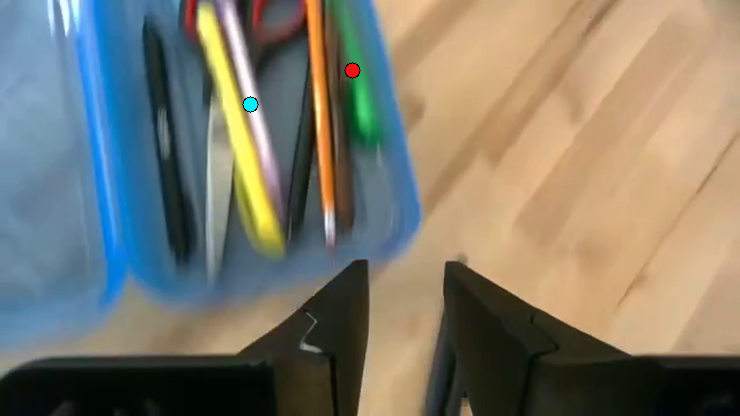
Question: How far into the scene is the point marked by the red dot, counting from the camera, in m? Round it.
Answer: 0.22 m.

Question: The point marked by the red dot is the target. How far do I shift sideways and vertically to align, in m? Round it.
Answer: Left: 0.02 m, then up: 0.06 m.

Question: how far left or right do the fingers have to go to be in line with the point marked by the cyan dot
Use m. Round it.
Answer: Left: 0.08 m.

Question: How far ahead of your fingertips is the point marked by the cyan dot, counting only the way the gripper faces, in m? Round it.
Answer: 0.11 m.

